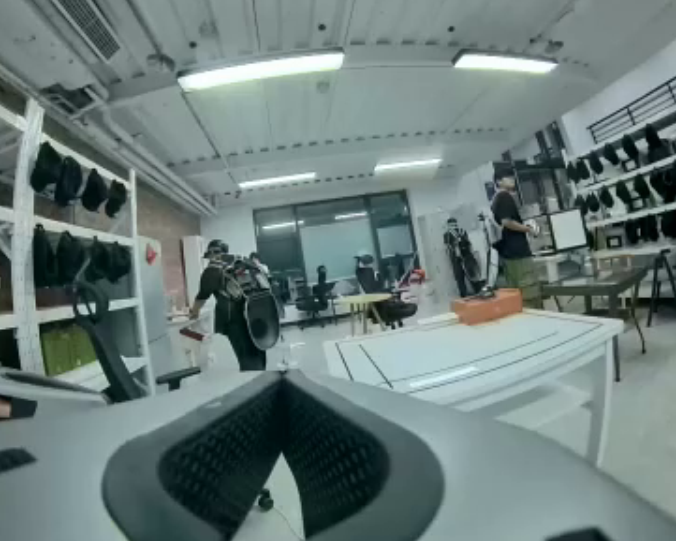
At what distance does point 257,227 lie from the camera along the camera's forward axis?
491.7 centimetres

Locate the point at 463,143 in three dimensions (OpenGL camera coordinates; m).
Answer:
(2.217, 2.109, -4.465)

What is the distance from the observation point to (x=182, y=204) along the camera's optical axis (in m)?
4.313

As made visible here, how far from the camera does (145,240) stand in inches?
78.90

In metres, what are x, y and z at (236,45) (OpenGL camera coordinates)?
(-0.773, 1.835, -1.774)

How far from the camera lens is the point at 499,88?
10.271 ft

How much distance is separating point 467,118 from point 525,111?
1.011m

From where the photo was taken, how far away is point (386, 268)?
5434 millimetres

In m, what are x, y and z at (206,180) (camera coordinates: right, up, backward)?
(-2.220, 1.520, -4.305)

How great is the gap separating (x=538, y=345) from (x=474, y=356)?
177mm

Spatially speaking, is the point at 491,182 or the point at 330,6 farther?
the point at 491,182

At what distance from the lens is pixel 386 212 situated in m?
5.388

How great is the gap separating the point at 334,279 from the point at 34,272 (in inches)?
185.76

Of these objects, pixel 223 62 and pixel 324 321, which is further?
pixel 324 321

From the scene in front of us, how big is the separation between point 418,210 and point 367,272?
2.530m

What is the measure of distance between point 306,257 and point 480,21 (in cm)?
427.6

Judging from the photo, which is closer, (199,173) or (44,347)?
(44,347)

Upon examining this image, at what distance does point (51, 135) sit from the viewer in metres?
1.383

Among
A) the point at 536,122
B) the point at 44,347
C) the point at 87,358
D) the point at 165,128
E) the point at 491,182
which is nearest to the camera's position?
the point at 44,347

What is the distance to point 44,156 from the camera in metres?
0.796

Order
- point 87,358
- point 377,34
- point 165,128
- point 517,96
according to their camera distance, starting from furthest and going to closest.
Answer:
1. point 517,96
2. point 165,128
3. point 377,34
4. point 87,358

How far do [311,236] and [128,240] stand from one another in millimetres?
3637

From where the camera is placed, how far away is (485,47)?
7.448 ft
